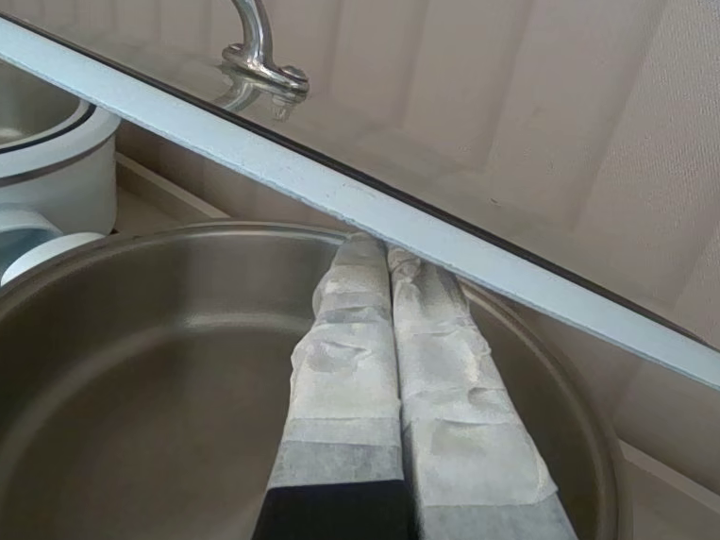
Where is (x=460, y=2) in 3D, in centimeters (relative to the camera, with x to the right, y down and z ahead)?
(6.7, -18.0, 41.3)

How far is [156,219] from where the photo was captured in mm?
608

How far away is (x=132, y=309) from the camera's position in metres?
0.39

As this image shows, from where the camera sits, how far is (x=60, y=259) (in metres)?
0.35

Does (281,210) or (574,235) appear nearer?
(574,235)

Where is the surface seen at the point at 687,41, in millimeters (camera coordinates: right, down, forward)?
(181, -126, 342)

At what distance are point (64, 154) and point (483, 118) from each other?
0.31 metres

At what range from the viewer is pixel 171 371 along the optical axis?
398mm

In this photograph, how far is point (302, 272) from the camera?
430mm

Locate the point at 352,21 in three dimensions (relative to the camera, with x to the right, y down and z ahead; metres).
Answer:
(-0.007, -0.192, 0.469)

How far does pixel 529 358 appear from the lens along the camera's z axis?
336 millimetres

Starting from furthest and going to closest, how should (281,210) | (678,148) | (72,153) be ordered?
(281,210), (72,153), (678,148)

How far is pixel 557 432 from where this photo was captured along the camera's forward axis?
1.027 feet

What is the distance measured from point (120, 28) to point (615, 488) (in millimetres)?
616

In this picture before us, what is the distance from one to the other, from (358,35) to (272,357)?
25.4 cm

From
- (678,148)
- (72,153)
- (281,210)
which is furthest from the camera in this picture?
(281,210)

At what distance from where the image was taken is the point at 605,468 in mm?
278

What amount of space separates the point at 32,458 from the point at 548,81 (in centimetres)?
37.7

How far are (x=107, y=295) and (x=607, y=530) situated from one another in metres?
0.30

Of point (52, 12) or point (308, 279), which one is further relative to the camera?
point (52, 12)

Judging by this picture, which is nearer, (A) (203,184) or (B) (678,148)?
(B) (678,148)

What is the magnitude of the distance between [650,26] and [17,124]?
1.818 ft

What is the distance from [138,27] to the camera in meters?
0.61
